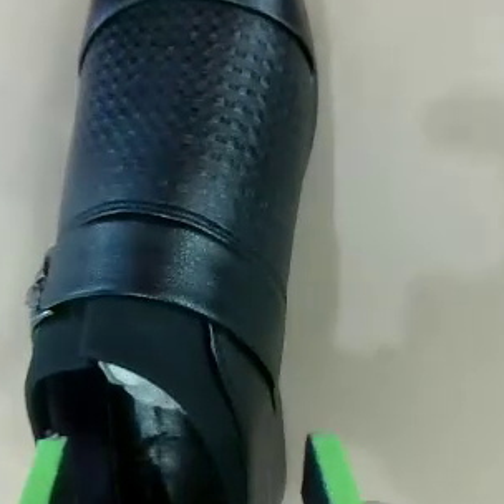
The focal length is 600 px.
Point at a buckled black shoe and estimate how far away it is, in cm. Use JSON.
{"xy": [156, 297], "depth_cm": 14.7}
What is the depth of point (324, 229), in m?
0.212
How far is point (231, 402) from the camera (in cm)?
14.4
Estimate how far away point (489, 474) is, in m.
0.204
